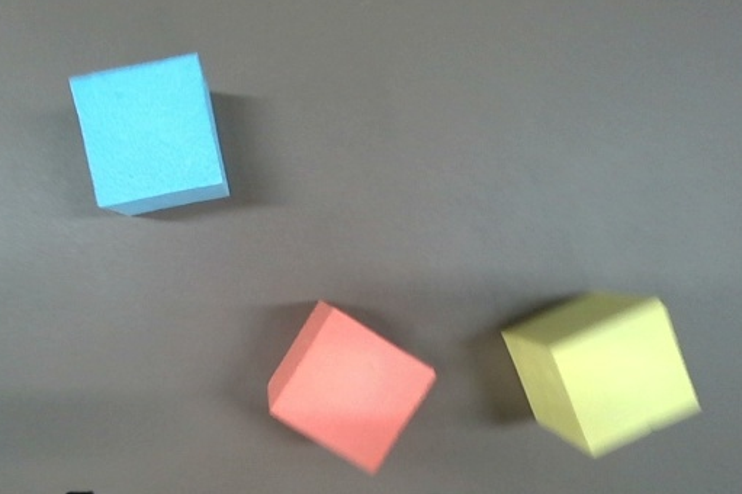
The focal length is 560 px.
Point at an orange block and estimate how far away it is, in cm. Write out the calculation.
Location: (350, 387)
Opposite edges: (313, 441), (380, 335)
Size in pixels = √((380 - 313)² + (441 - 335)²) = 125 px
Physical size ≈ 6.3 cm
Depth = focal length · physical size / size in pixels = 560 · 6.3 / 125 = 28.2 cm
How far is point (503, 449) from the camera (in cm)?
35.2
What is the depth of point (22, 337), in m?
0.326
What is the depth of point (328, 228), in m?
0.329
